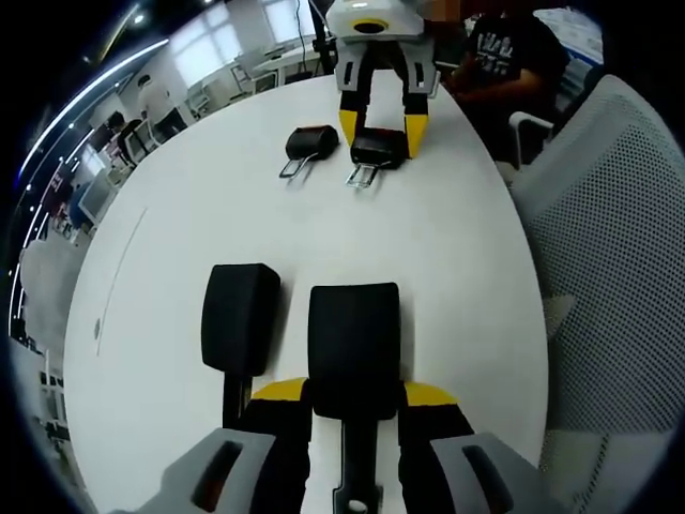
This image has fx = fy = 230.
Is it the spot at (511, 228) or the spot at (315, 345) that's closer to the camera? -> spot at (315, 345)
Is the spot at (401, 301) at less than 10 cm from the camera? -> no
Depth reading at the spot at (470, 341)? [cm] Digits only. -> 12.4
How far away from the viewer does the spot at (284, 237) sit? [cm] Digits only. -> 17.9
